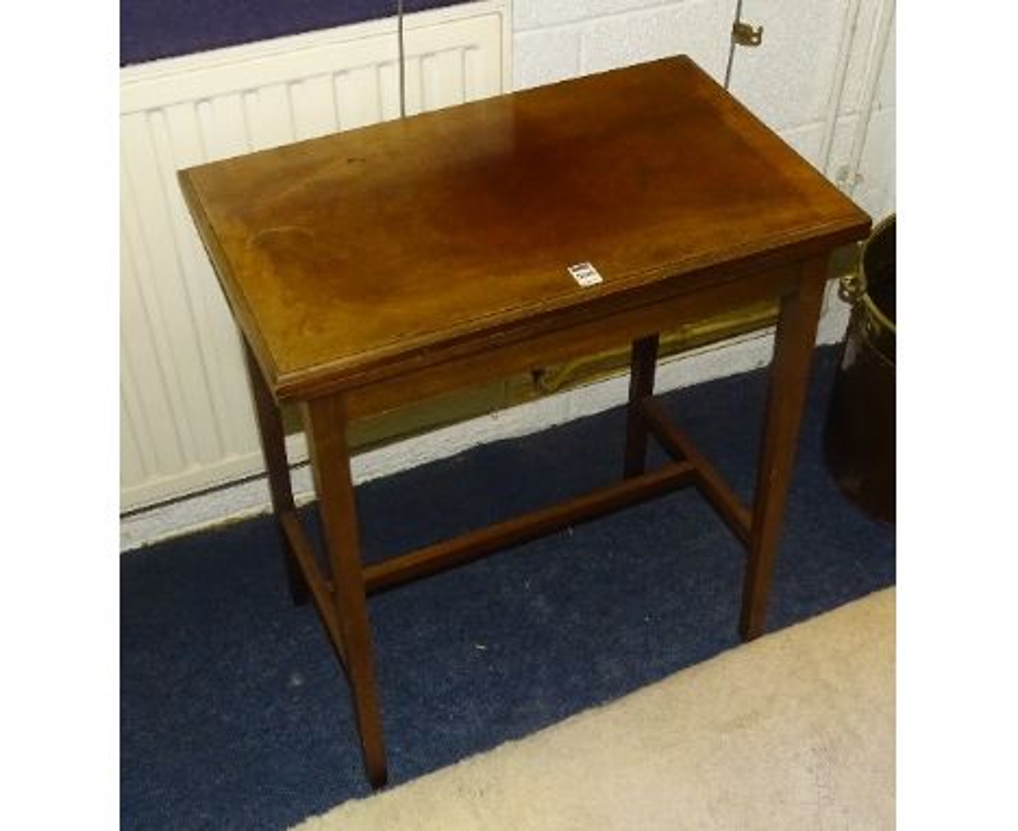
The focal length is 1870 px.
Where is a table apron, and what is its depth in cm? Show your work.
Location: (564, 342)
Endpoints: (346, 403), (799, 277)
Size in pixels = sqrt((799 - 346)^2 + (403 - 277)^2) = 470 px
Physical size: about 48.4 cm
Distance from the camera = focal length * physical size / size in pixels = 1870 * 48.4 / 470 = 192.6 cm
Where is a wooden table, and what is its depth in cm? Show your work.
Location: (507, 292)
Endpoints: (253, 377), (840, 194)
Size in pixels = sqrt((840 - 253)^2 + (377 - 194)^2) = 615 px
Physical size: about 64.9 cm
Distance from the camera = focal length * physical size / size in pixels = 1870 * 64.9 / 615 = 197.3 cm
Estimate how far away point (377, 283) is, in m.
1.888
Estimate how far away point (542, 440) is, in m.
2.833
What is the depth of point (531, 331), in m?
1.875
